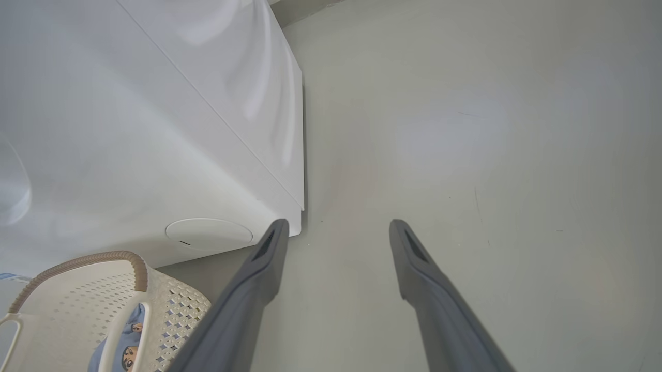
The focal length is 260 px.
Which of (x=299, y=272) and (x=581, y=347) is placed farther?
(x=299, y=272)

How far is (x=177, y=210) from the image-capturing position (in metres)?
0.262

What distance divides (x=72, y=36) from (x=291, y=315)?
0.329 m

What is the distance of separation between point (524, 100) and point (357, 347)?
38.7 cm

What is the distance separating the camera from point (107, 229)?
0.281 m

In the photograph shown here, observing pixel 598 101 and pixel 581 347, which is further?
pixel 598 101

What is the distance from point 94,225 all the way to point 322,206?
0.900 feet

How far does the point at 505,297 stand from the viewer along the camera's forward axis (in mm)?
251

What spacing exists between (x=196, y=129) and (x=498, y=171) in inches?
13.14

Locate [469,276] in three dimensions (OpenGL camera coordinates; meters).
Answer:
(0.150, -0.100, -0.271)

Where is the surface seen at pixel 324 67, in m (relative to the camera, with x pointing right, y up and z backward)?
(-0.015, 0.256, -0.552)

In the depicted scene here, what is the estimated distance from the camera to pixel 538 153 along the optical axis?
0.991 feet

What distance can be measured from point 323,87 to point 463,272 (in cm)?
41.5

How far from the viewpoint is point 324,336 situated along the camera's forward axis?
297mm

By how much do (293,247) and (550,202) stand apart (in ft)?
1.048

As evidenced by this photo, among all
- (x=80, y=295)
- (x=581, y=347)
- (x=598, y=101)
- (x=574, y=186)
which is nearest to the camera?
(x=581, y=347)

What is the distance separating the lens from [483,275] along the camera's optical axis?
0.267 m

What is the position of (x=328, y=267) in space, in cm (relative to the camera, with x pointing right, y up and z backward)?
(-0.3, -11.0, -33.4)

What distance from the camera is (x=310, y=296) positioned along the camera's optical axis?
0.326 metres

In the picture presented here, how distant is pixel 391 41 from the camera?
51.3 centimetres

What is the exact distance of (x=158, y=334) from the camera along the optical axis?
0.244 meters

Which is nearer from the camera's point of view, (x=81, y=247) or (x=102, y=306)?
(x=81, y=247)

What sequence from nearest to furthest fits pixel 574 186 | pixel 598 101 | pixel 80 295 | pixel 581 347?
pixel 581 347
pixel 574 186
pixel 598 101
pixel 80 295
